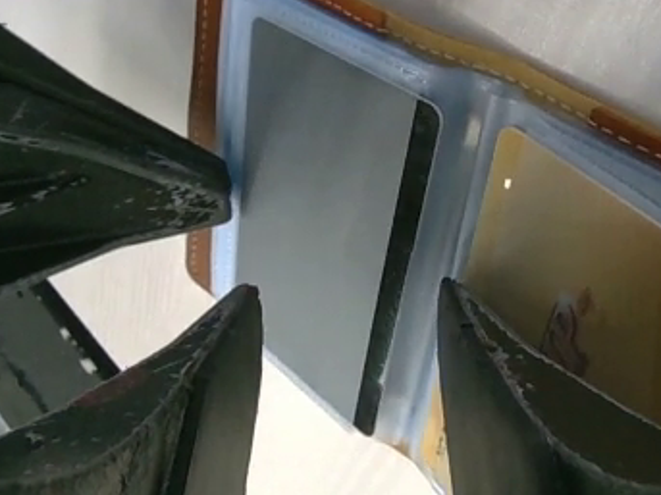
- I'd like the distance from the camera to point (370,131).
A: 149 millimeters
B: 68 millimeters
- A
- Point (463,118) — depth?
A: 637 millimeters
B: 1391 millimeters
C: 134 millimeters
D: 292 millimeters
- C
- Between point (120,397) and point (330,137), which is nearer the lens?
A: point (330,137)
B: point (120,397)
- B
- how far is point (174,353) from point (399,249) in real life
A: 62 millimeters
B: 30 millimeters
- A
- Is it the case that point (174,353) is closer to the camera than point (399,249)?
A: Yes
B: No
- A
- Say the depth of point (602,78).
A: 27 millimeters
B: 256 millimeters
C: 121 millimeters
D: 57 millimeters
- C
